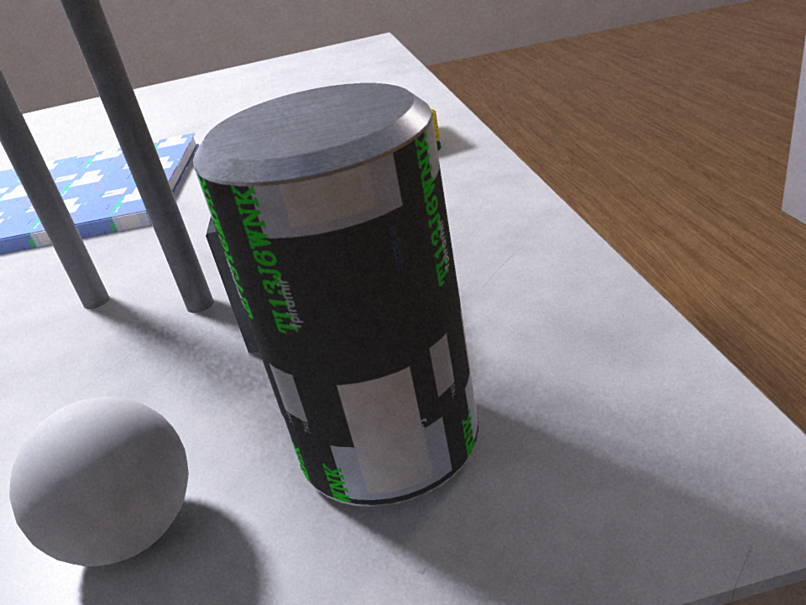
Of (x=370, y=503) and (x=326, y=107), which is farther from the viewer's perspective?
(x=370, y=503)

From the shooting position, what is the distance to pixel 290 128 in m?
0.179

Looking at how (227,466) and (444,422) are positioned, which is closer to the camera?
(444,422)

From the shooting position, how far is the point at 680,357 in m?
0.261

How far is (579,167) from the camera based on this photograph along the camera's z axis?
2.191m

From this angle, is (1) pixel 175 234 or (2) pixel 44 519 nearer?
(2) pixel 44 519

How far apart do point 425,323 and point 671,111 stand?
2561mm

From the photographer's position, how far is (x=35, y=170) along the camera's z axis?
1.101 feet

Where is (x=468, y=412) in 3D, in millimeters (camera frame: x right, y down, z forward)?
(21, 36, 225)

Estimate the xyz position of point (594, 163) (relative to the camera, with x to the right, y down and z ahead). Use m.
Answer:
(0.617, -0.447, 2.198)

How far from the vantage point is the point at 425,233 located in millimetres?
182

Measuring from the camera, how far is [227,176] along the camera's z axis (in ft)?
0.544

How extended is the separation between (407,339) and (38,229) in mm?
373

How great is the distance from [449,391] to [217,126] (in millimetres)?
103

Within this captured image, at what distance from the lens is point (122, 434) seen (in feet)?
0.674

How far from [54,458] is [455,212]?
0.856ft

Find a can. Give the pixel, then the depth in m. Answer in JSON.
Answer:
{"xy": [348, 284], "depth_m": 0.176}

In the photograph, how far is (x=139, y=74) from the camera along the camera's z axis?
11.428ft
